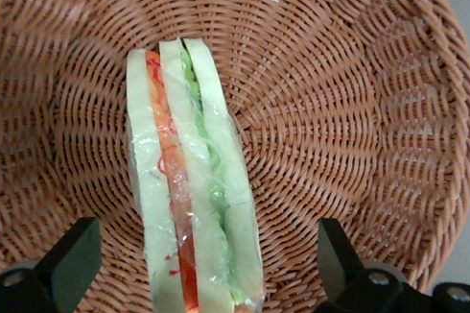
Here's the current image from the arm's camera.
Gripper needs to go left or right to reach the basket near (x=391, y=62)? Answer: right
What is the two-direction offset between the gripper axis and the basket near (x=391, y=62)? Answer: 4.2 in right; 2.6 in up
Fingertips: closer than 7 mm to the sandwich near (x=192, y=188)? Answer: no
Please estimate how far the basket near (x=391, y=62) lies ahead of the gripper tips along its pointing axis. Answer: 3.0 in
